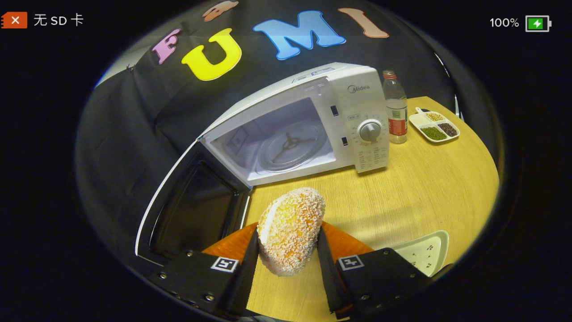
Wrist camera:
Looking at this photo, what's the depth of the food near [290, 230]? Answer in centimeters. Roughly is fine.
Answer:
11 cm
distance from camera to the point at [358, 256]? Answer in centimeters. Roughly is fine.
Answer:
6 cm
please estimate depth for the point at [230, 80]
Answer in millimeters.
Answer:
532 mm
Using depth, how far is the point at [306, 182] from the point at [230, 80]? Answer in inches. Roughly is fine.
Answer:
24 in
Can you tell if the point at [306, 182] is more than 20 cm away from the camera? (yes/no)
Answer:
Yes
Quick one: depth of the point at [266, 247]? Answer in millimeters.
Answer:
101 mm
